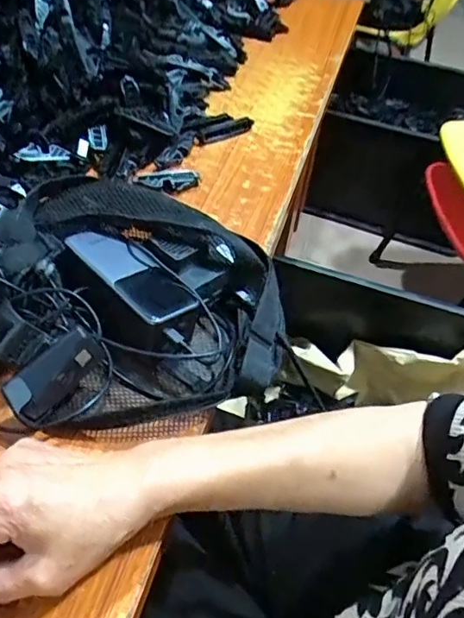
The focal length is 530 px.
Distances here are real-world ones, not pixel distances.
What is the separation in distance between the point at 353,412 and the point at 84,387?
0.681 feet

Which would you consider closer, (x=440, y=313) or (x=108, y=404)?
(x=108, y=404)

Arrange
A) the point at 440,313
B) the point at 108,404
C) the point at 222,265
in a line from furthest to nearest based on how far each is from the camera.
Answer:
the point at 440,313, the point at 222,265, the point at 108,404

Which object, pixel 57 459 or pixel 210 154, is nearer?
pixel 57 459

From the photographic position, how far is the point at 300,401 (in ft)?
3.477

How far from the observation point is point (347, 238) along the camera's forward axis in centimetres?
160.0

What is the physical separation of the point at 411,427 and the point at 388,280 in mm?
1169

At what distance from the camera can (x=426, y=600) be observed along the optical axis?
10.30 inches

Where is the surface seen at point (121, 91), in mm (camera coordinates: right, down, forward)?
(-130, -254, 622)

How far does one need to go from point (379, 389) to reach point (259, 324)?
2.287ft

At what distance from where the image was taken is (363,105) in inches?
67.38

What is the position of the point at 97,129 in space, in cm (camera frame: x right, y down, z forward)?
(-15.7, -20.8, 61.7)

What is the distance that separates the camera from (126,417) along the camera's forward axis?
0.372 metres

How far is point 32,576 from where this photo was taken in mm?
273

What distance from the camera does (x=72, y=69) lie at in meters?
0.622

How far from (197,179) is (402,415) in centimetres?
35.6

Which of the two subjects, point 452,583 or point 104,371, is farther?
point 104,371

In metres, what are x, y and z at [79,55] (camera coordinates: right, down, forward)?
(-0.181, -0.299, 0.629)

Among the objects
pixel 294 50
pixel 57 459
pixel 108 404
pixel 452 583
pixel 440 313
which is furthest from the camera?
pixel 440 313

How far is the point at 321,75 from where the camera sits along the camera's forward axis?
0.819 m

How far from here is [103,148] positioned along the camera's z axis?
618 mm

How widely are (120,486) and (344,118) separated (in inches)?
49.48

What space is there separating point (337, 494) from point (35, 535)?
0.614 feet
